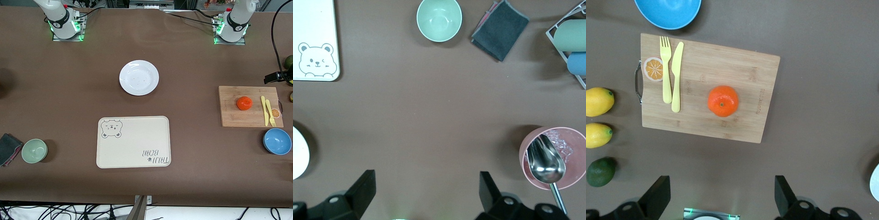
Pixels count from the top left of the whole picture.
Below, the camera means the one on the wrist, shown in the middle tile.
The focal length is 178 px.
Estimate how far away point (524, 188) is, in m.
0.615
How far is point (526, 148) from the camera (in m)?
0.489
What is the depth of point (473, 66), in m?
0.535
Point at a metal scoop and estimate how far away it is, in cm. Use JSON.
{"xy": [545, 160], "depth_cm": 52.8}
